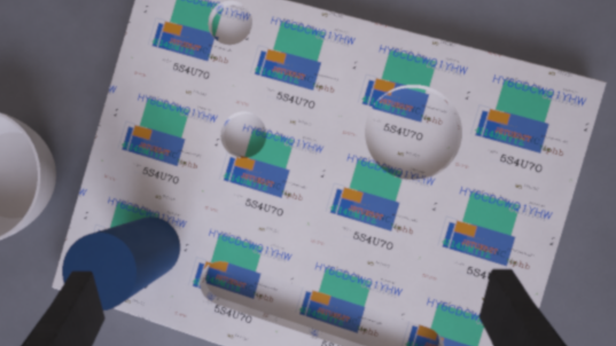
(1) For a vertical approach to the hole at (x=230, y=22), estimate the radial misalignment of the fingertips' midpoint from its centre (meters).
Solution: roughly 0.109 meters
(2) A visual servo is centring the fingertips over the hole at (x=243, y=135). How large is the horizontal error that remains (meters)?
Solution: roughly 0.058 meters
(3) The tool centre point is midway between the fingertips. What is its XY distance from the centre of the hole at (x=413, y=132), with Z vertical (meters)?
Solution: roughly 0.070 meters
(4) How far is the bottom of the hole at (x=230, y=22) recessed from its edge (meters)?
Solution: roughly 0.005 meters
